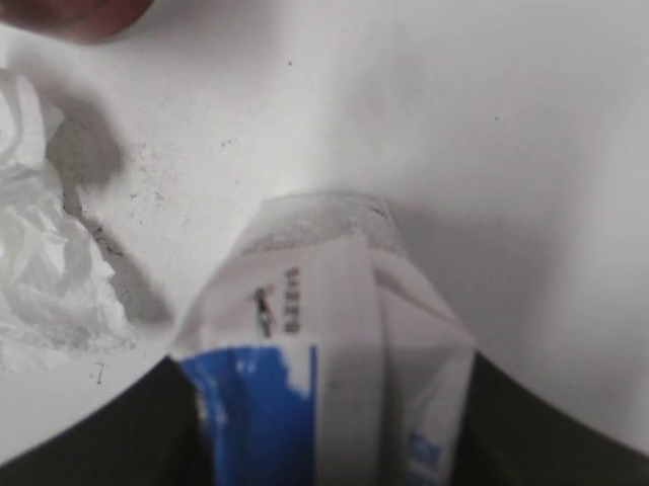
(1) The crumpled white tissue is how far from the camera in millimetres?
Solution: 144
